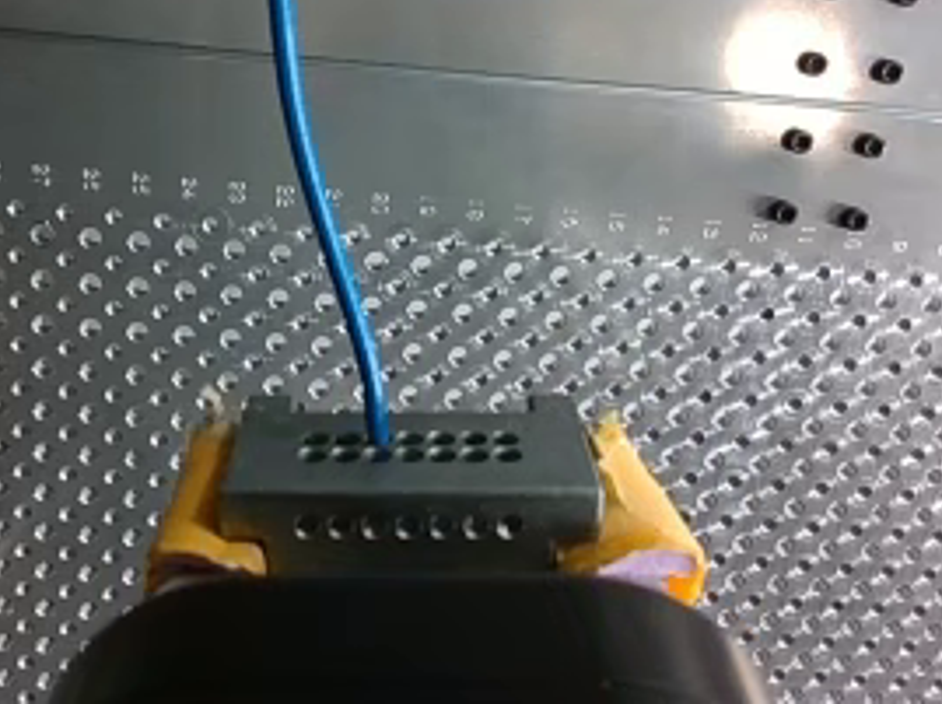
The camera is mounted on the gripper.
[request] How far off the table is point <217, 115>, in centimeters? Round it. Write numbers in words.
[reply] zero centimetres
